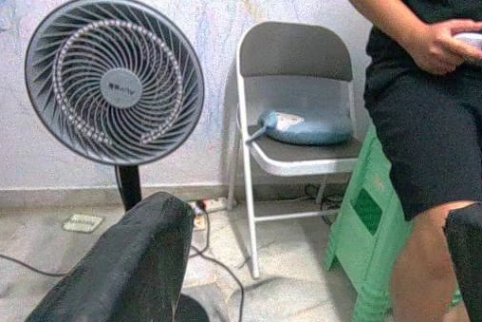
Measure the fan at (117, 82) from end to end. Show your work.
Physical size ≈ 25.9 cm
Endpoints: (60, 140), (175, 26)
Size in pixels = √((175 − 60)² + (140 − 26)²) = 162 px
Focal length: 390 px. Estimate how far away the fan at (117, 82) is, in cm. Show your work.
Depth = focal length × physical size / size in pixels = 390 × 25.9 / 162 = 62.4 cm
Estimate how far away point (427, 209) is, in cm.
66.9
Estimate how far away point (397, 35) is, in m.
0.78
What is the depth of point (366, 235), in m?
1.01
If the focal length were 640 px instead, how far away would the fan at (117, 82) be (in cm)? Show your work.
Depth = focal length × physical size / size in pixels = 640 × 25.9 / 162 = 102.3 cm
